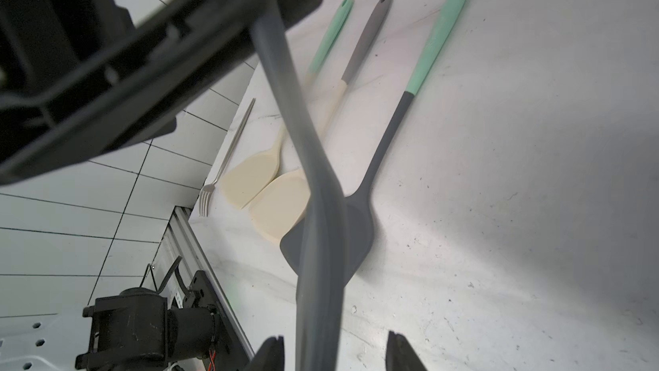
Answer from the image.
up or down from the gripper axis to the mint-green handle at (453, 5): up
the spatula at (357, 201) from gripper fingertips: 8 inches
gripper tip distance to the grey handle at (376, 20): 14 inches
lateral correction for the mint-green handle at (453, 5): 5 inches to the right
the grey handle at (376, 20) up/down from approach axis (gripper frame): 5 inches up
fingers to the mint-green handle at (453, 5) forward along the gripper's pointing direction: 10 inches
